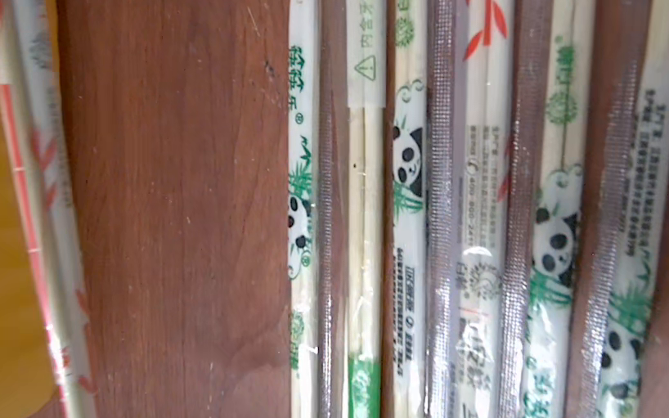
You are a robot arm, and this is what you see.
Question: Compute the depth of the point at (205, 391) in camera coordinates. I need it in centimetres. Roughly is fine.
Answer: 21cm

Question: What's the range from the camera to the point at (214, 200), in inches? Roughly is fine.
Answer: 8in

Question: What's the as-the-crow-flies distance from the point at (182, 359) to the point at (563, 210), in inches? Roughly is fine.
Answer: 6in

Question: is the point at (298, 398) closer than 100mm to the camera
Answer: no

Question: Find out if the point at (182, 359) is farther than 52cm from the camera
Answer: no

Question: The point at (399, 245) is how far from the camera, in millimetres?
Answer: 159mm

